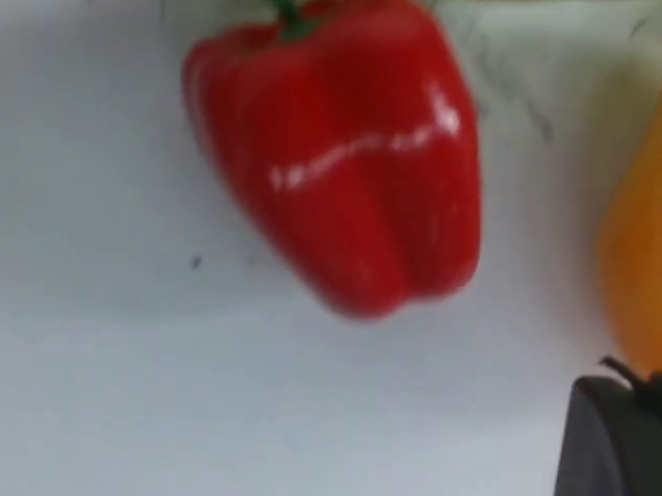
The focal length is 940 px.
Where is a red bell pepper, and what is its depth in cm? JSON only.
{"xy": [331, 108], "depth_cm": 23.0}
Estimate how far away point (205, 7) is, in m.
0.29
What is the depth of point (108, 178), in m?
0.28
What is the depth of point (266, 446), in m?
0.28
